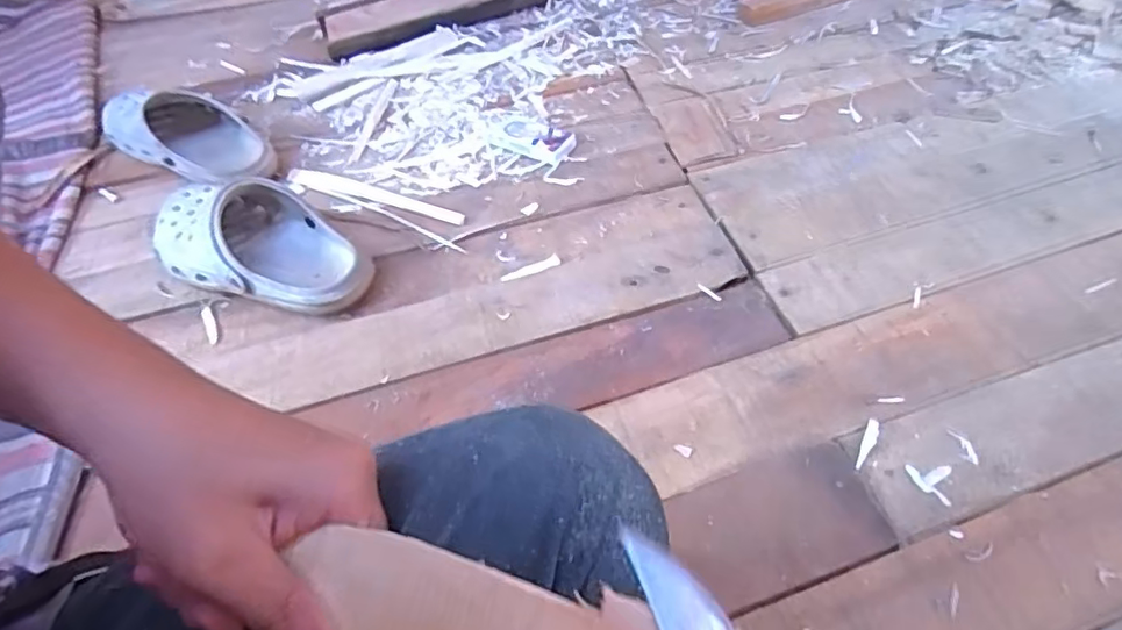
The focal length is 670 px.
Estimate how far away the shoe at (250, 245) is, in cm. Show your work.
Opposite edges: (156, 217), (374, 270)
True span parallel to the image plane ≈ 23.2 cm
Span in the image = √((374 − 156)² + (270 − 217)²) = 224 px
Depth = focal length × true span / span in the image = 670 × 23.2 / 224 = 69.4 cm
